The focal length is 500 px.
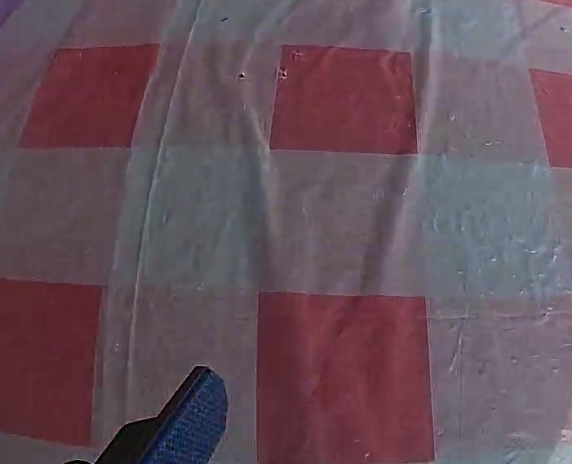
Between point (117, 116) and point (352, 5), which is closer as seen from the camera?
point (117, 116)

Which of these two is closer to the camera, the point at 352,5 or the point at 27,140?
the point at 27,140

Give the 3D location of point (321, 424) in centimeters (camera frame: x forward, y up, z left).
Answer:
(14.9, -5.9, -0.9)

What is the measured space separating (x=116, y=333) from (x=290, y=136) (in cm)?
9.6

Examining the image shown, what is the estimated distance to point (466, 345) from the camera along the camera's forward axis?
0.512 ft

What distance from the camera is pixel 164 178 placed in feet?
0.609

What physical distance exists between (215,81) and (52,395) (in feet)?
0.446

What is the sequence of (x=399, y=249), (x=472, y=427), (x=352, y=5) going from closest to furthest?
(x=472, y=427) < (x=399, y=249) < (x=352, y=5)

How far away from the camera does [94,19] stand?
0.738ft

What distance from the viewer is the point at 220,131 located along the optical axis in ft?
0.633

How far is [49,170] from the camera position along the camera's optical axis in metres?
0.190

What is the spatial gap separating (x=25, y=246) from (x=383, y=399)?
143mm

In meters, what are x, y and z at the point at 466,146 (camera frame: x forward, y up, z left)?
(0.187, 0.034, -0.070)

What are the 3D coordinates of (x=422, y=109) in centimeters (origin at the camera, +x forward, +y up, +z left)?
(19.5, 5.0, -5.4)

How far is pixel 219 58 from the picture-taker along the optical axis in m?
0.209

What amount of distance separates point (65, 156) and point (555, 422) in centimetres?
21.0

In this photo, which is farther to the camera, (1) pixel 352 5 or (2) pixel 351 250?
(1) pixel 352 5

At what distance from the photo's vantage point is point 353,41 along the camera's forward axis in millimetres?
211

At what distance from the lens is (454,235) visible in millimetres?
172

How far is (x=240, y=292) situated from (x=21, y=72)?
15.8cm

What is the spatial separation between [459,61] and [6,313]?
21.5cm

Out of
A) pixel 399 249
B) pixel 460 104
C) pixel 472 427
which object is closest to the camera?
pixel 472 427

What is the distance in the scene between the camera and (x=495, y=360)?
15.4 centimetres
